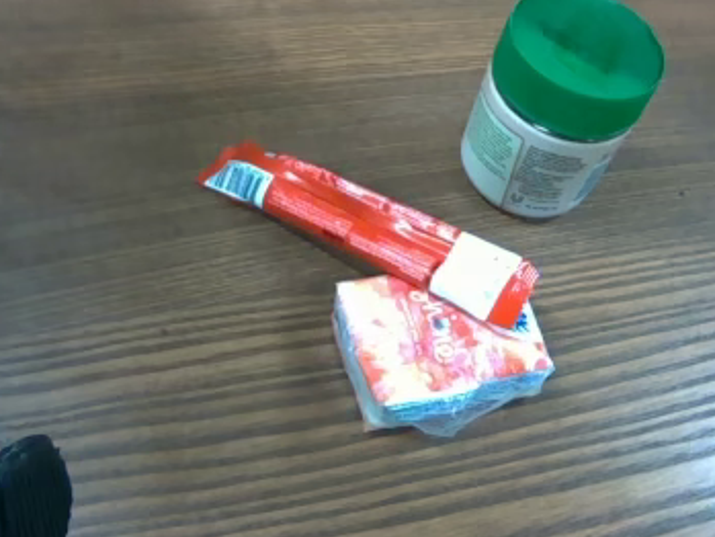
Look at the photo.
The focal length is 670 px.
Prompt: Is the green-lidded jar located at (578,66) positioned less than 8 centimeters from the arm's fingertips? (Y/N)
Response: N

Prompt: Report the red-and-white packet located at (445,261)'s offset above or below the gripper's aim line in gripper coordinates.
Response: down 4.7 centimeters

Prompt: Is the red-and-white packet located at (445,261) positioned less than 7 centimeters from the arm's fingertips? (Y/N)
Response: N

